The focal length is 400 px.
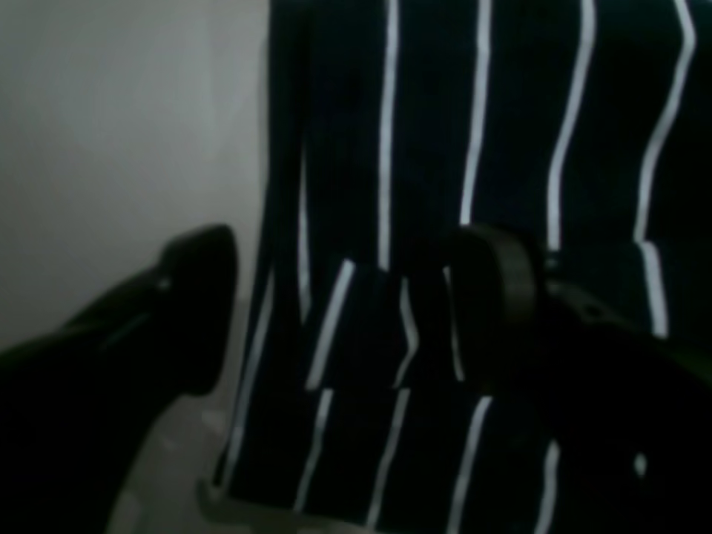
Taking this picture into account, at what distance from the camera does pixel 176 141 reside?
0.14 meters

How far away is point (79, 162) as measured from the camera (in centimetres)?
14.1

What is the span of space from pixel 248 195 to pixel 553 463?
13.0 cm

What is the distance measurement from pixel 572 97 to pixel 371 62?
0.231 feet

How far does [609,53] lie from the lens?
0.14 meters

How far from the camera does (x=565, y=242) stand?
14.4 centimetres

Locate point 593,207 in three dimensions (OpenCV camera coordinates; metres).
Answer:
(0.086, -0.021, 0.146)

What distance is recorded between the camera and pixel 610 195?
0.477ft

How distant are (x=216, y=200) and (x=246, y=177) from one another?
0.044 feet

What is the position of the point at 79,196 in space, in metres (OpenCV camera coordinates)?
(-0.098, -0.025, 0.142)

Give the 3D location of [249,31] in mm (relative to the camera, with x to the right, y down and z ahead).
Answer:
(-36, -81, 138)

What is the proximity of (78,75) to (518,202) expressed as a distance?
0.16m

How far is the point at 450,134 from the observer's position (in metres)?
0.14

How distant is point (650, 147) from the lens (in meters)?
0.14

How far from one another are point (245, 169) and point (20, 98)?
0.276 feet

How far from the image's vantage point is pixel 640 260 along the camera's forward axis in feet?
0.47

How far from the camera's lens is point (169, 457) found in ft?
0.50

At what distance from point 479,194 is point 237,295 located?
0.303 ft
